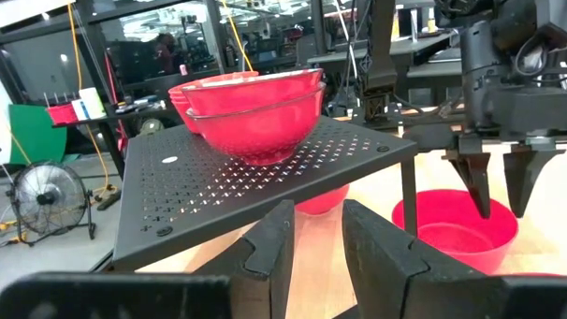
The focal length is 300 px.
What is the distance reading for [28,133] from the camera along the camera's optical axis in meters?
2.057

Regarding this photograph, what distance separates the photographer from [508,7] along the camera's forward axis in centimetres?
27.3

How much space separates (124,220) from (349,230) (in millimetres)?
177

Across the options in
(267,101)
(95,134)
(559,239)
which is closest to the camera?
(267,101)

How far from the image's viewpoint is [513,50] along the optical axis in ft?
0.931

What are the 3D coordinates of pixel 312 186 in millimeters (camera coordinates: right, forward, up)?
(21, 219, -20)

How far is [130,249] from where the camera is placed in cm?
17.7

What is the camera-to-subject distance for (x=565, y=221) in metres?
0.349

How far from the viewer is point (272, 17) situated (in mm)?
2522

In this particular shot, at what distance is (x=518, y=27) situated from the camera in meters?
0.265

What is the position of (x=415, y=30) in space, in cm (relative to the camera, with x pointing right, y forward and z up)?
(55.8, 125.1, 54.3)

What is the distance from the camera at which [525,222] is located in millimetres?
360

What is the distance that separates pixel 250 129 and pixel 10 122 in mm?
2566

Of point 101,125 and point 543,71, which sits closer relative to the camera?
point 543,71

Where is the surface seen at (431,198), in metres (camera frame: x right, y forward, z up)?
(0.187, 0.375, -0.050)

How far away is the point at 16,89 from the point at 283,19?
228.2 centimetres

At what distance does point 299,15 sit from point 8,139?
2279 millimetres

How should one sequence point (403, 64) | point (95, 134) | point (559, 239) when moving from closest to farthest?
point (559, 239) → point (403, 64) → point (95, 134)

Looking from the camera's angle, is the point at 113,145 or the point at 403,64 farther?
the point at 113,145

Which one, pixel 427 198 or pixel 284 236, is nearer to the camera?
pixel 284 236

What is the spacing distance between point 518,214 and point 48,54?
3.147m

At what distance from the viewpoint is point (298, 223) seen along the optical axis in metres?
0.450

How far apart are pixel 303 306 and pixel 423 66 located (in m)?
1.174
